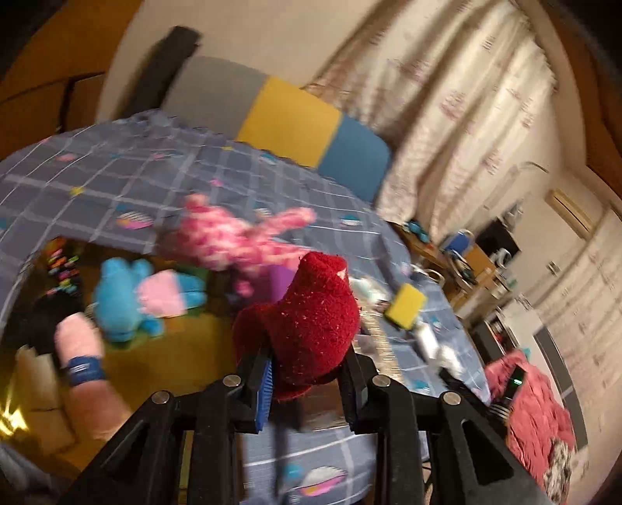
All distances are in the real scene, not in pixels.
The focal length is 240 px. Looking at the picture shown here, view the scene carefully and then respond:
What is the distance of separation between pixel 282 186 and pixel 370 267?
1.286ft

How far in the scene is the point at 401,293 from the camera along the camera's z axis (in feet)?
1.811

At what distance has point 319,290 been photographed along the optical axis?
9.9cm

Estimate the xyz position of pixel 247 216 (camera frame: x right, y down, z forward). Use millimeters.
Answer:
(-136, -128, 544)

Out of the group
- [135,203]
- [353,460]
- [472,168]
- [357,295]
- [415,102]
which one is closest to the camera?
[353,460]

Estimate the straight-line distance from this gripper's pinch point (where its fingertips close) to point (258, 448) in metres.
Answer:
0.191

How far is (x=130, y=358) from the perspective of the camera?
0.205 m

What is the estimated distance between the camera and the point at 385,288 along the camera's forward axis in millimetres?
662

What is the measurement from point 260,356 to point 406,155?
50.42 inches

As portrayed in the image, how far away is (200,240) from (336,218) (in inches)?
22.88

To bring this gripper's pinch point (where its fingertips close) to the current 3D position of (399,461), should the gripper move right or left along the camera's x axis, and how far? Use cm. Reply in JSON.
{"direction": "right", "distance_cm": 2.2}

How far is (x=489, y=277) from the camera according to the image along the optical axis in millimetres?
1848

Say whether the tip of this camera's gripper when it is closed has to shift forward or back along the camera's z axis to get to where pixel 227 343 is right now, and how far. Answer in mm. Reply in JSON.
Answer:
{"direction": "forward", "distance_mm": 161}

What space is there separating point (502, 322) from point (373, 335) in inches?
114.27

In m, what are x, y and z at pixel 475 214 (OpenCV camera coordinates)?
(1.639, -0.550, 1.828)

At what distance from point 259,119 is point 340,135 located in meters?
0.375

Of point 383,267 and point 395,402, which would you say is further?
point 383,267

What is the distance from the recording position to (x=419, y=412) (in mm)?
61

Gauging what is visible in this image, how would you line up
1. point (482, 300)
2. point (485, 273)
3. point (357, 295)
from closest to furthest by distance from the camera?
point (357, 295)
point (485, 273)
point (482, 300)

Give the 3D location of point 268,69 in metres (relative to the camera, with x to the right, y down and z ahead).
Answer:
(-0.176, -0.968, 0.833)

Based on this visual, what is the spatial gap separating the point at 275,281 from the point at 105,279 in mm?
187

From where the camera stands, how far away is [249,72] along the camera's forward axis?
2.344ft

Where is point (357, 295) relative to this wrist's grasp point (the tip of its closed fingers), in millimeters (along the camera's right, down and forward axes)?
(115, 19, 386)

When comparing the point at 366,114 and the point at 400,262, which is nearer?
the point at 400,262

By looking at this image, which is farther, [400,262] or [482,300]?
[482,300]

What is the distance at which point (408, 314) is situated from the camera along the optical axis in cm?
54.0

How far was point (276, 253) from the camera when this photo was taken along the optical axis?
331mm
